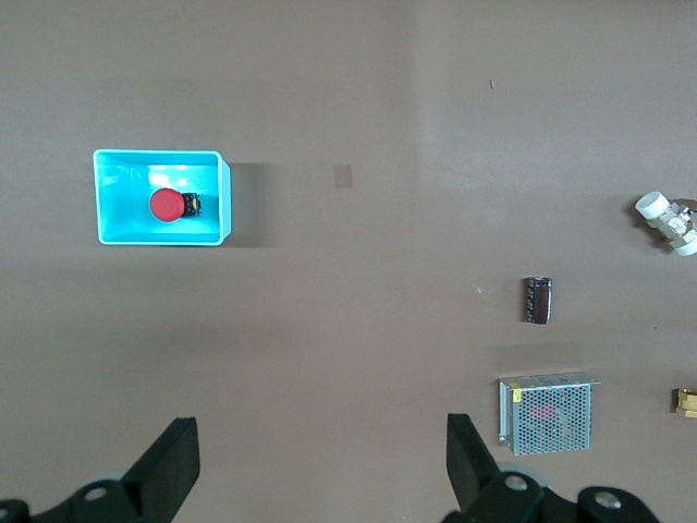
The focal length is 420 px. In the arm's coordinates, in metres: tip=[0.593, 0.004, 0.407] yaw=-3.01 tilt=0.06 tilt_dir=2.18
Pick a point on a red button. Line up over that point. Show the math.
Red button: at (166, 202)
Where the gripper would land: (335, 268)
Gap right in the picture ≈ -0.189 m
Gap up in the picture ≈ 0.093 m
Picture right, in the arm's axes = (cos(yaw), sin(yaw)) = (cos(-3.01), sin(-3.01)) = (-0.991, -0.131)
Picture up, in the arm's axes = (-sin(yaw), cos(yaw)) = (0.131, -0.991)
Move = gap right · picture right + gap up · picture up = -0.189 · (-0.991, -0.131) + 0.093 · (0.131, -0.991) = (0.199, -0.067) m
New position = tip + move = (0.593, 0.004) + (0.199, -0.067) = (0.792, -0.063) m
Length of the move = √(0.199² + (-0.067)²) = 0.210 m
Lined up before the move (within 0.02 m)? 0.210 ≥ 0.02, so no
